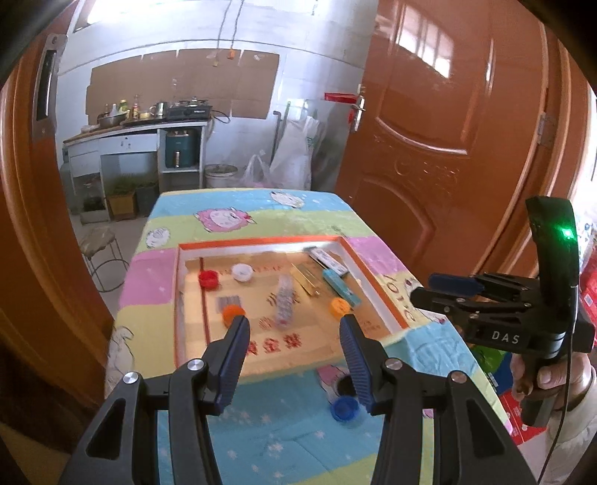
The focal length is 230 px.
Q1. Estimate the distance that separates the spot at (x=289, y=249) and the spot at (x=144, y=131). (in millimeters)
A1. 1494 mm

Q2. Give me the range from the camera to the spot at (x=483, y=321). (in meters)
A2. 0.105 m

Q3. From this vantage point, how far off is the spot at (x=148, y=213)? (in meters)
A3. 1.508 m

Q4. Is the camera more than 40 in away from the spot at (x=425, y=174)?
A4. No

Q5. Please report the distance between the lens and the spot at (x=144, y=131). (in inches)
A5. 43.5 in

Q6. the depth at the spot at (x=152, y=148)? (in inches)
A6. 47.7 in

